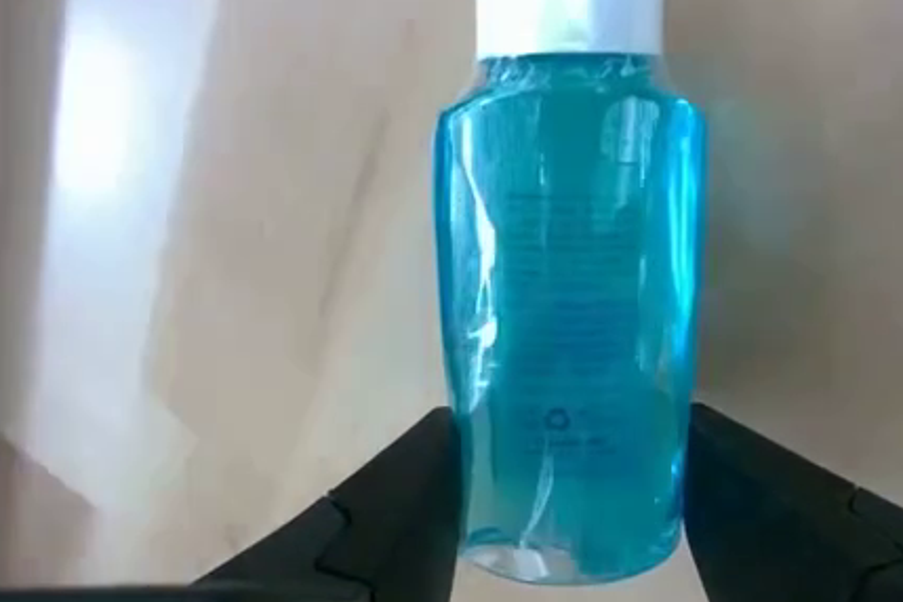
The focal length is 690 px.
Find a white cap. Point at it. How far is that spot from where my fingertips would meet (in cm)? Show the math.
Where the fingertips would meet: pixel (581, 443), depth ~ 10.9 cm
White cap: pixel (569, 3), depth ~ 7.9 cm
Ahead = object depth - fingertip depth = 7.9 - 10.9 = -3.0 cm
Right of the fingertips ~ -0.4 cm
Down from the fingertips ~ -5.6 cm
Straight-line distance = sqrt(ahead**2 + right**2 + down**2) = sqrt((-3.0)**2 + (-0.4)**2 + (-5.6)**2) = 6.4 cm
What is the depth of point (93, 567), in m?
0.22
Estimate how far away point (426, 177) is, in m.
0.12
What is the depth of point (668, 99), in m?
0.08
